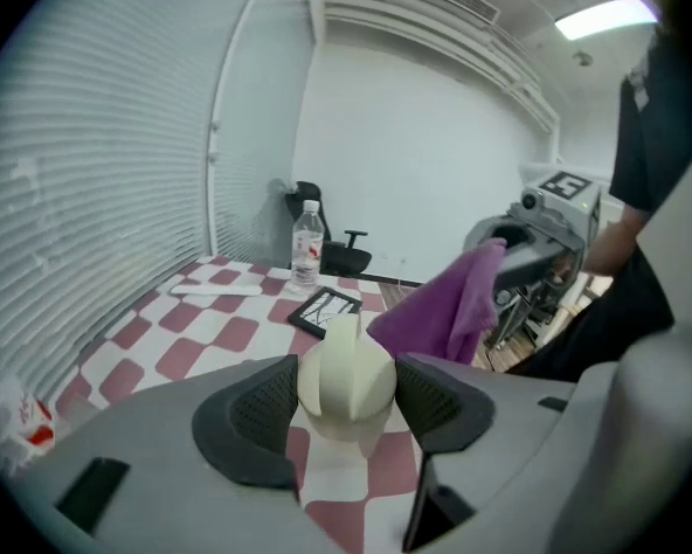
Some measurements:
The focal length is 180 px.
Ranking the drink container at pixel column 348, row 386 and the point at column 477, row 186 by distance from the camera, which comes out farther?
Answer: point at column 477, row 186
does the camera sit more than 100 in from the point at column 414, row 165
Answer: no
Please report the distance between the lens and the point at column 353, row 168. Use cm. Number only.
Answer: 151.4
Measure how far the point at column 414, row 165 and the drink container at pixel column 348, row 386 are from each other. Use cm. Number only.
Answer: 201.0
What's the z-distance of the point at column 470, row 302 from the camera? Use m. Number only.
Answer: 0.117
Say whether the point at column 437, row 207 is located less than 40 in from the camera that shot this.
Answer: no
